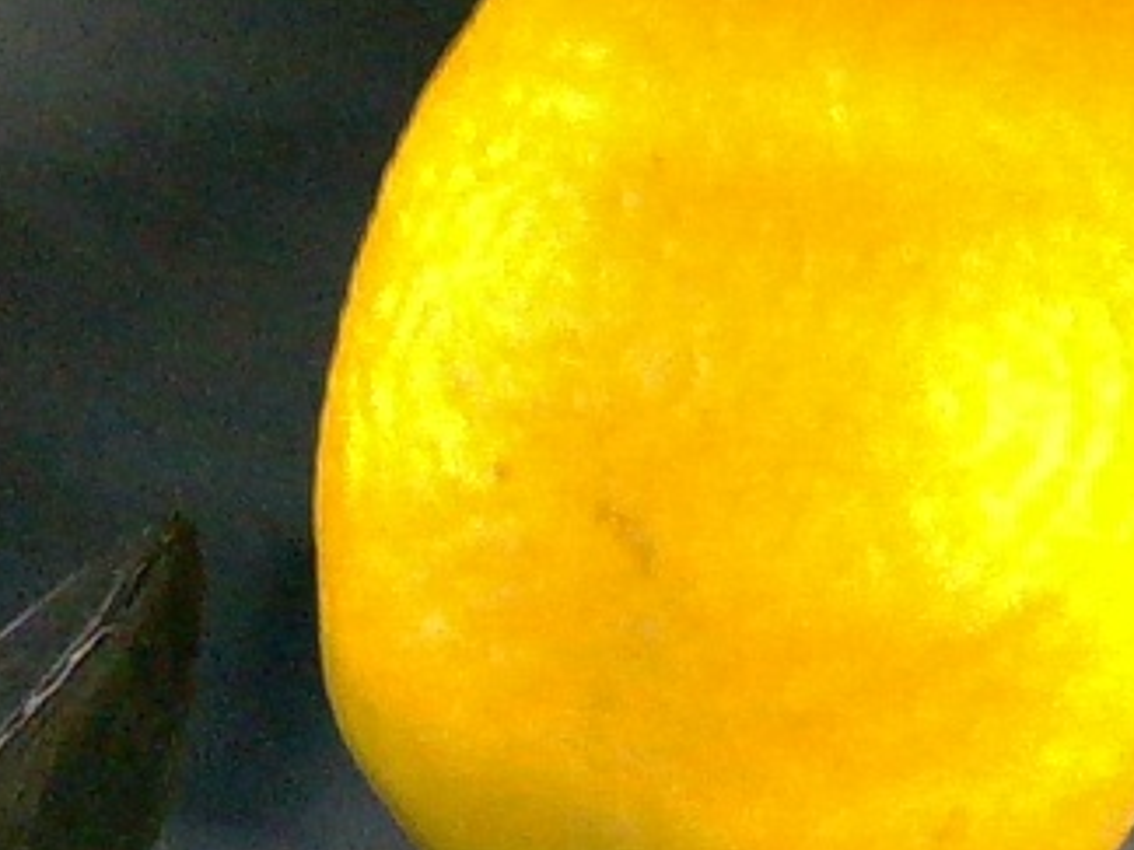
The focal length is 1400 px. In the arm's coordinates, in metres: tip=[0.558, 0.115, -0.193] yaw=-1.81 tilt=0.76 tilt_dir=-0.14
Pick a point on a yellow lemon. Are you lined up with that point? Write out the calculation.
Yellow lemon: pixel (803, 397)
Spot straight below the gripper: (753, 570)
Error right in the picture ≈ 0.003 m
Error up in the picture ≈ 0.008 m
Picture right, in the arm's axes = (cos(yaw), sin(yaw)) = (cos(-1.81), sin(-1.81)) = (-0.237, -0.972)
Picture up, in the arm's axes = (-sin(yaw), cos(yaw)) = (0.972, -0.237)
Move = error right × picture right + error up × picture up = 0.003 × (-0.237, -0.972) + 0.008 × (0.972, -0.237) = (0.007, -0.005) m
New position = tip + move = (0.558, 0.115) + (0.007, -0.005) = (0.565, 0.110) m
Length of the move = √(0.007² + (-0.005)²) = 0.009 m
Lined up (within 0.02 m)? 0.009 < 0.02, so yes
